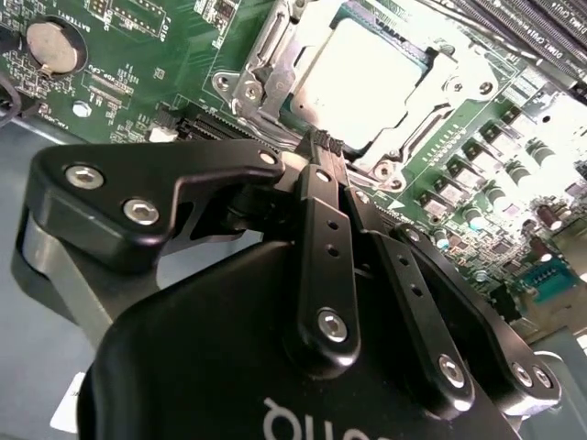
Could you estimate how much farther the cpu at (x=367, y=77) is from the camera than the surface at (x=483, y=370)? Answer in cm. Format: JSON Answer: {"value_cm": 5.2}
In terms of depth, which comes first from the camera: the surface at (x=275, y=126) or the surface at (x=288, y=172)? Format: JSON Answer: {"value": "surface at (x=288, y=172)"}
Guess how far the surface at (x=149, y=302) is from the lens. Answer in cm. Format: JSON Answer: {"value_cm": 6.4}
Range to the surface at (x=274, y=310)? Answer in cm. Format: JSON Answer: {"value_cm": 7.5}
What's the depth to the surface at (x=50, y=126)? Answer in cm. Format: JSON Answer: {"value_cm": 17.6}
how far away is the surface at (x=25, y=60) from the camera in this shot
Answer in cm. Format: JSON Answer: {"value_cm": 15.8}
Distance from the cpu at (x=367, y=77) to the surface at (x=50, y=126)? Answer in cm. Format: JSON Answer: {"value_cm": 15.1}
